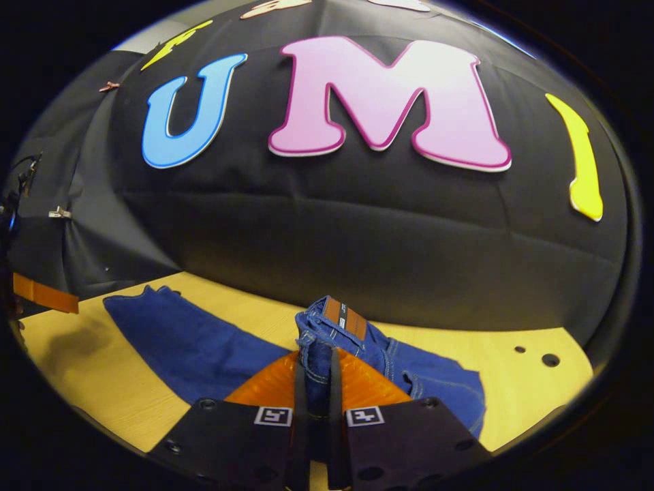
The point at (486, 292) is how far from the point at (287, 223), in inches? 14.4 in
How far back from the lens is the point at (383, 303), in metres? 0.375 m
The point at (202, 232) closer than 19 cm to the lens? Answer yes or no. No
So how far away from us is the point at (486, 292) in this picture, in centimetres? 29.5 cm
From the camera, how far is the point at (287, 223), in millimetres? 350 mm
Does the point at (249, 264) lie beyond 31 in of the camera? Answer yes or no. No
